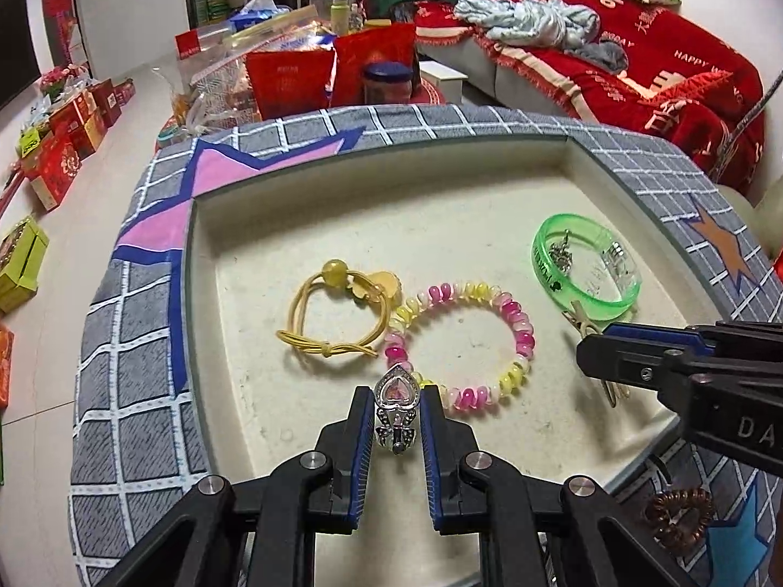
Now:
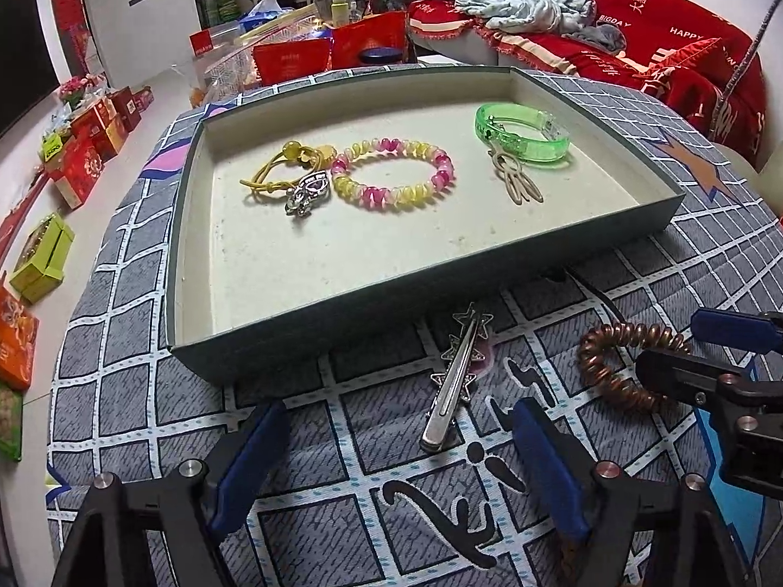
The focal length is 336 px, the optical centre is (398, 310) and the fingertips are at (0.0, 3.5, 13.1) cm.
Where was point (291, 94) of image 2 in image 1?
[310, 165]
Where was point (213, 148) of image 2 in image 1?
[210, 231]
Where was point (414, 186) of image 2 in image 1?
[508, 372]
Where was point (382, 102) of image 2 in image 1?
[415, 178]
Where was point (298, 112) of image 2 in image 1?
[318, 188]
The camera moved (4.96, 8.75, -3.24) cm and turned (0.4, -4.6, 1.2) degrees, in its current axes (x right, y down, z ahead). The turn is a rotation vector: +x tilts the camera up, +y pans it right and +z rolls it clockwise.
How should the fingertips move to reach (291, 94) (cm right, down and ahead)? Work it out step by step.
In image 1: (310, 165)
Lens distortion: too large to triangulate
Depth ≈ 21.5 cm
Right of the camera ≈ -8.4 cm
Down from the camera ≈ -17.1 cm
From the fingertips = (right, down, depth) - fingertips = (-8.4, -17.1, 21.5) - (0.0, 3.5, 13.1) = (-8.4, -20.6, 8.4) cm
Between the fingers? no
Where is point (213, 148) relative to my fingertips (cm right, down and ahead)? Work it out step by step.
In image 1: (210, 231)
Lens distortion: too large to triangulate
Depth ≈ 21.2 cm
Right of the camera ≈ -14.5 cm
Down from the camera ≈ -12.7 cm
From the fingertips = (right, down, depth) - fingertips = (-14.5, -12.7, 21.2) - (0.0, 3.5, 13.1) = (-14.5, -16.2, 8.1) cm
Between the fingers? no
